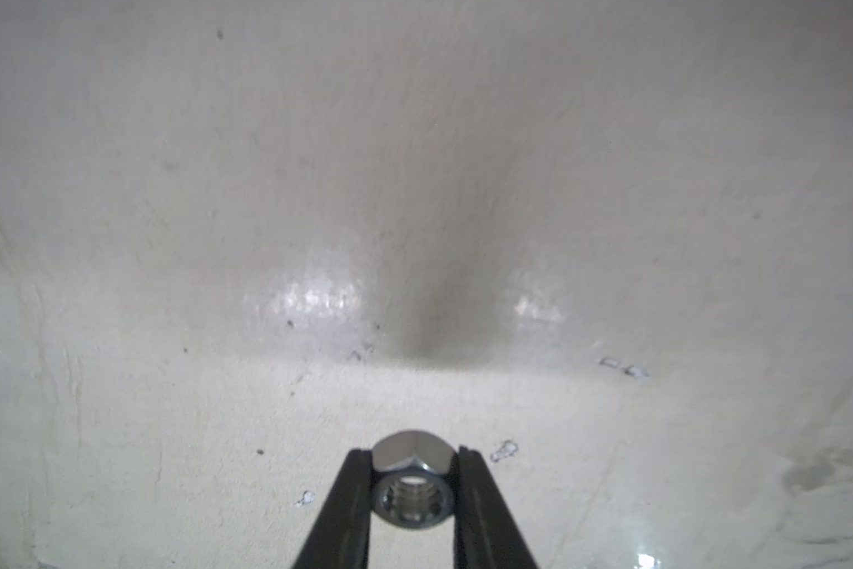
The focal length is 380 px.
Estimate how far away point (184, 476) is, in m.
0.15
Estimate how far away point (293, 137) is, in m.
0.11
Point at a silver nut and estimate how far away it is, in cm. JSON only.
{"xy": [415, 455], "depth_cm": 8.3}
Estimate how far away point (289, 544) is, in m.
0.16
